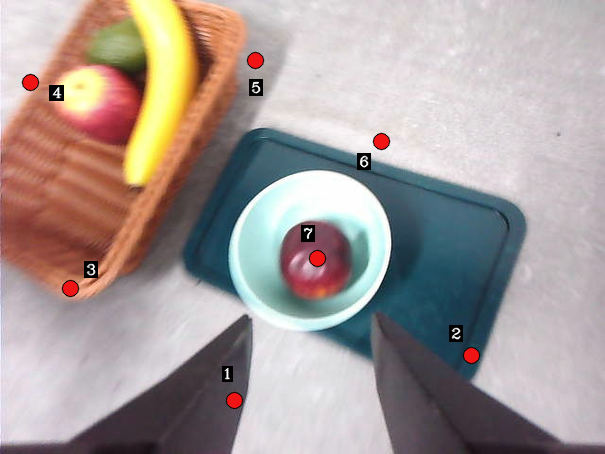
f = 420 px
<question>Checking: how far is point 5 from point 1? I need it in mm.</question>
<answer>412</answer>
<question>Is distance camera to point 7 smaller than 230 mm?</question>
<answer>No</answer>
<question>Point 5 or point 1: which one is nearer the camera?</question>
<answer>point 1</answer>
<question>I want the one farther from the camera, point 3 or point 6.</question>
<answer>point 6</answer>
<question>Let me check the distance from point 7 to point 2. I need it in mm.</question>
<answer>135</answer>
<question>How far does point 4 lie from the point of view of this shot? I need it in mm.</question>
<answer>514</answer>
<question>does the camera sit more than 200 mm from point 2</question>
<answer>Yes</answer>
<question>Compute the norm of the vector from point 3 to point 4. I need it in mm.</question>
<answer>317</answer>
